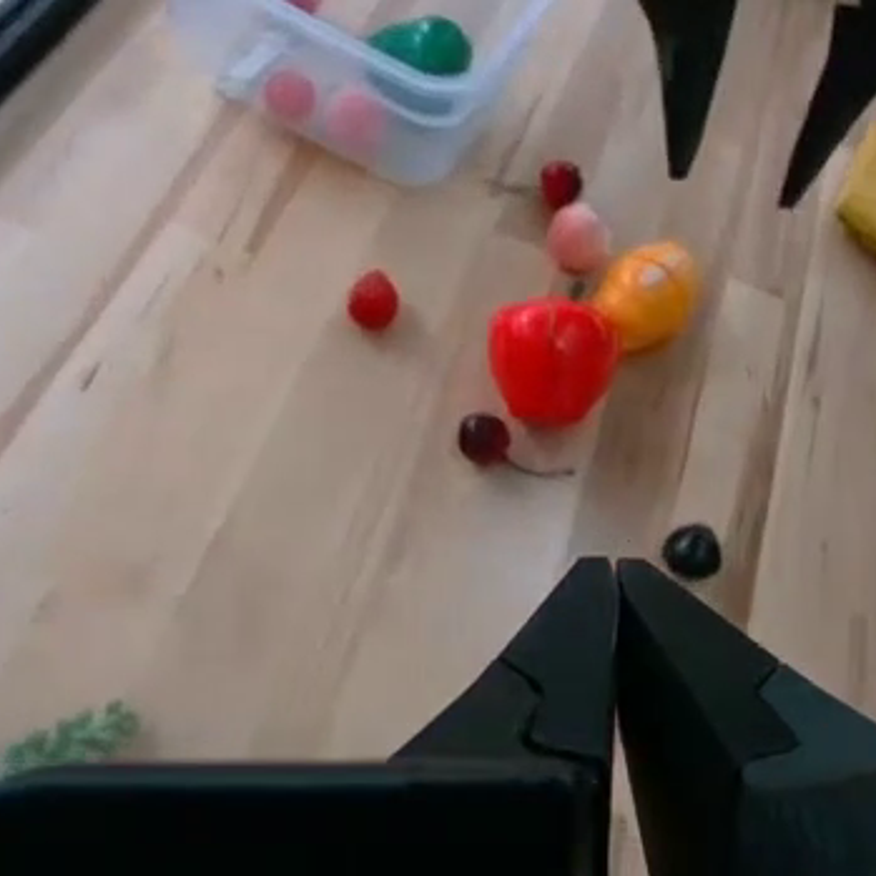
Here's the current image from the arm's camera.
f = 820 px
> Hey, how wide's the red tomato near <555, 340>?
About 2.1 inches
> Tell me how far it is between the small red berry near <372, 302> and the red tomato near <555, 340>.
About 3.4 inches
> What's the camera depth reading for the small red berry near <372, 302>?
About 14.3 inches
